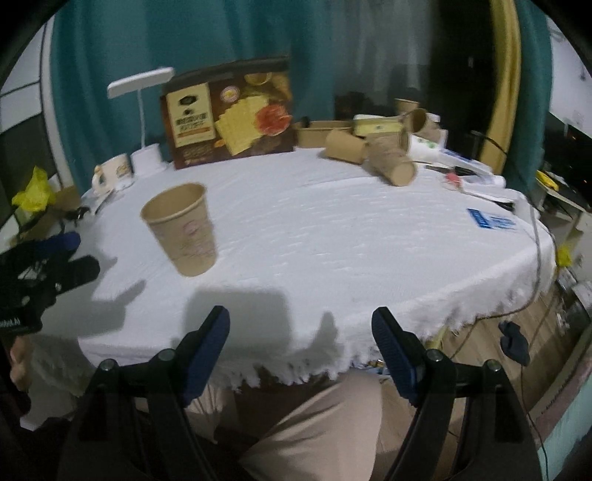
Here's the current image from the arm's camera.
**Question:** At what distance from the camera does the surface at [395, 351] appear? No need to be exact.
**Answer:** 8 cm

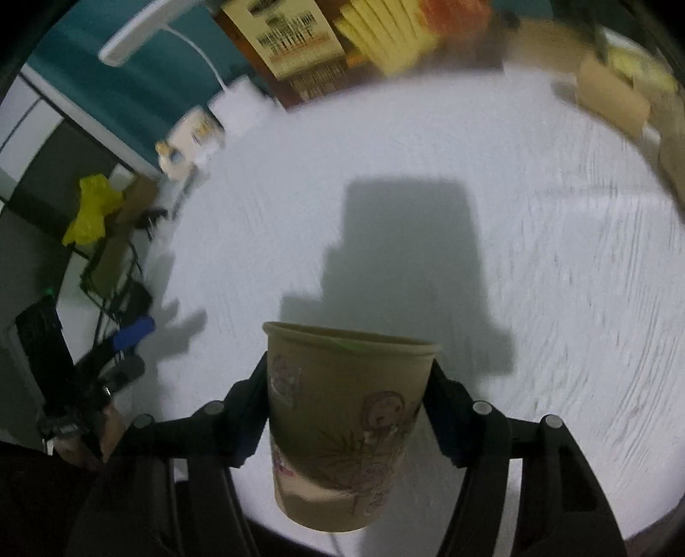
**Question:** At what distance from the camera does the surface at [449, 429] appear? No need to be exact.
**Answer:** 7 cm

